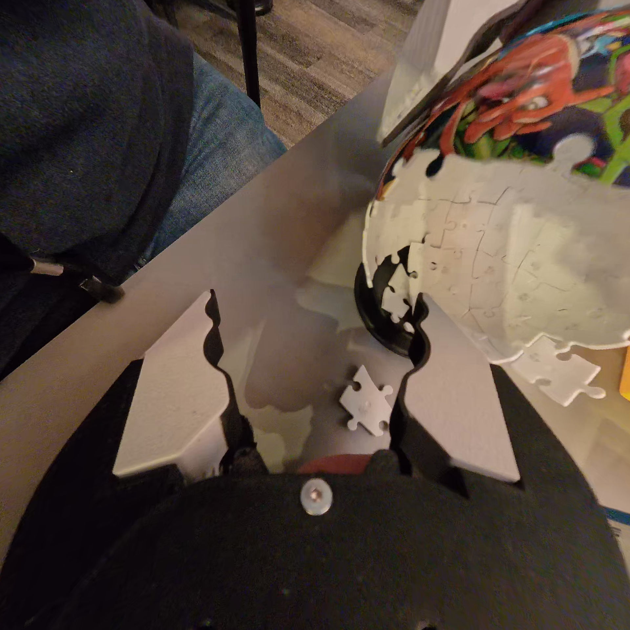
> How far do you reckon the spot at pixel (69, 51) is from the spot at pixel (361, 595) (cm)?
The Euclidean distance from the spot at pixel (69, 51) to the spot at pixel (361, 595) measures 19.8 centimeters.
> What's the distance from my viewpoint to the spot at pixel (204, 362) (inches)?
In this image, the depth of the spot at pixel (204, 362) is roughly 3.3 inches.
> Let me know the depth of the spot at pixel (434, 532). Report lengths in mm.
The range from the camera to the spot at pixel (434, 532) is 45 millimeters.
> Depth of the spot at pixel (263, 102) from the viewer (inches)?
The depth of the spot at pixel (263, 102) is 47.9 inches.
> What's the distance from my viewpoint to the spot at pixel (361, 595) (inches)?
The spot at pixel (361, 595) has a depth from the camera of 1.5 inches.
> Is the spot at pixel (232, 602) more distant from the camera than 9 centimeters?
No
